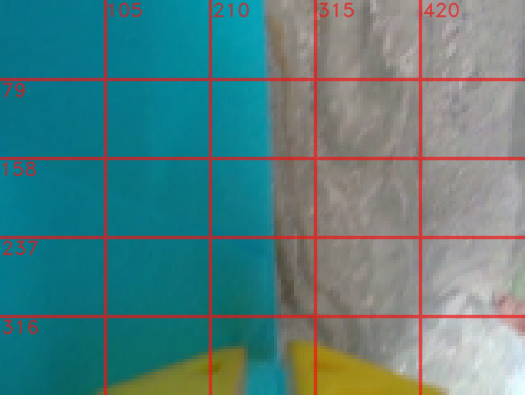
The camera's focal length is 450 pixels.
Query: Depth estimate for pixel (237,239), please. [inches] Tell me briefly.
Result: From the viewpoint of this photo, pixel (237,239) is 3in away.
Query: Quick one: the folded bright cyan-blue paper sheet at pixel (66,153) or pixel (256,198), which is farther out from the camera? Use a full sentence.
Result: Between pixel (256,198) and the folded bright cyan-blue paper sheet at pixel (66,153), the greater distance from the camera belongs to pixel (256,198).
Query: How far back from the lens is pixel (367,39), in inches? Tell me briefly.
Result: From the lens, pixel (367,39) is about 3in away.
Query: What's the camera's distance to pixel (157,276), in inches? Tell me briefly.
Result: Pixel (157,276) appears at a camera distance of 3in.
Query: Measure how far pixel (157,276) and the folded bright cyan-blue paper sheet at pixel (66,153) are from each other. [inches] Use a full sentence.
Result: The straight-line distance between pixel (157,276) and the folded bright cyan-blue paper sheet at pixel (66,153) is 1in.
